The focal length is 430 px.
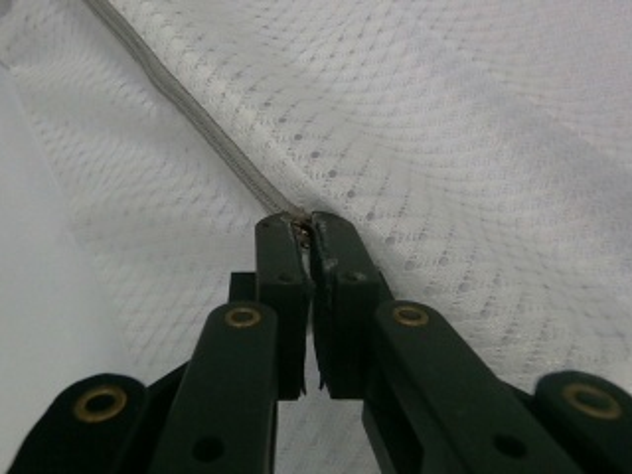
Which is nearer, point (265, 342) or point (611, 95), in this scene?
point (265, 342)

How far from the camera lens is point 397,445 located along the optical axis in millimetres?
67

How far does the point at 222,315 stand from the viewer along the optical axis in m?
0.070

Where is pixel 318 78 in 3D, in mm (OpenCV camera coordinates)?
(1, -62, 167)

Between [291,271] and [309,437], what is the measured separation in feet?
0.156

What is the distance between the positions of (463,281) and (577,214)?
6.1cm

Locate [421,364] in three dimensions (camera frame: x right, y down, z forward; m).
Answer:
(0.015, 0.018, 0.061)

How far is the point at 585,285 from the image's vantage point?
0.115 m

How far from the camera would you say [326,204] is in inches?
4.11

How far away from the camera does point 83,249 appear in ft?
0.515

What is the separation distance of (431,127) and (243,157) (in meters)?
0.071

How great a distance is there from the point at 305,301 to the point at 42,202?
14.9 cm

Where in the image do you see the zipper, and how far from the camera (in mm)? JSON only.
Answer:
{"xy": [194, 109], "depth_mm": 136}

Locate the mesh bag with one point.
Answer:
(451, 149)

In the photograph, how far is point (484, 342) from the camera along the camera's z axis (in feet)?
0.314

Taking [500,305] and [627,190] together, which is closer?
[500,305]

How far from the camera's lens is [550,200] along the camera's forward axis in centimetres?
13.8

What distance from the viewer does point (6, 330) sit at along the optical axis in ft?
0.495

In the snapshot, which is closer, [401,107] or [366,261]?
[366,261]
